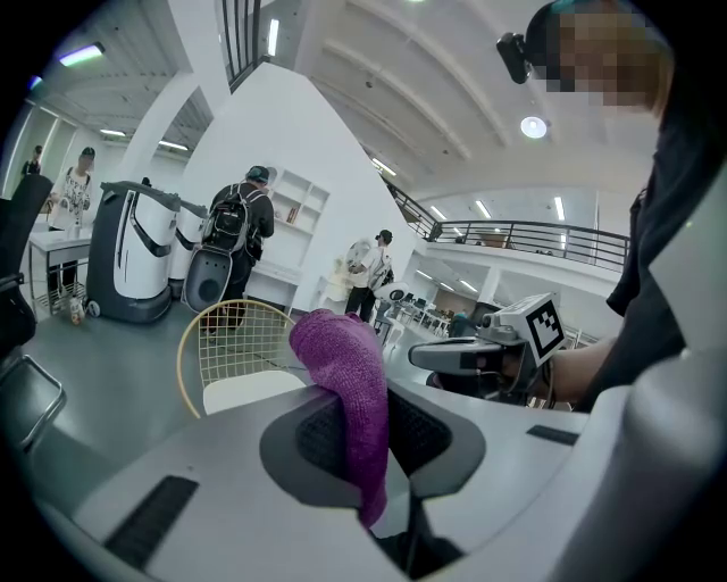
Where along the depth axis is the surface at <326, 180>, counting from the camera? (Unit: meters) Just the number.
2.24
I need to know which is nearer the camera, the surface at <517, 230> or the surface at <289, 227>.
surface at <289, 227>
How far off is the surface at <446, 139> from whoever took this picture? (Unit: meters) Just the number.
4.11
How much depth separates the surface at <285, 385> from the surface at <276, 213>? (Unit: meters) Just the number.
1.45
What's the depth to the surface at <375, 258>? (Unit: meters) Just the number.
2.62
